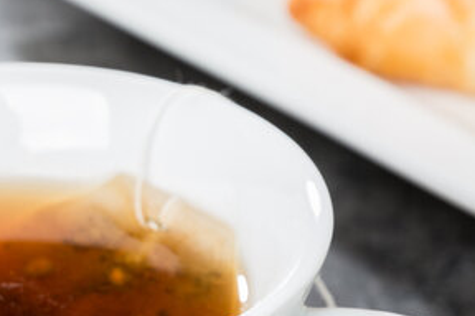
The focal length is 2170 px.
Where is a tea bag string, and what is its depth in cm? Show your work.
Position in the image: (147, 163)
Edge pixels: (142, 227), (174, 88)
Size in pixels = sqrt((174 - 142)**2 + (227 - 88)**2) = 143 px
Actual size ~ 2.1 cm
Distance = focal length * actual size / size in pixels = 2170 * 2.1 / 143 = 31.9 cm
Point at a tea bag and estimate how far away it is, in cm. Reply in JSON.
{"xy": [84, 283], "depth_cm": 30.5}
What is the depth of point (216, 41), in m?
0.449
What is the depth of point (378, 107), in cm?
42.2
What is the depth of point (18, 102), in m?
0.324
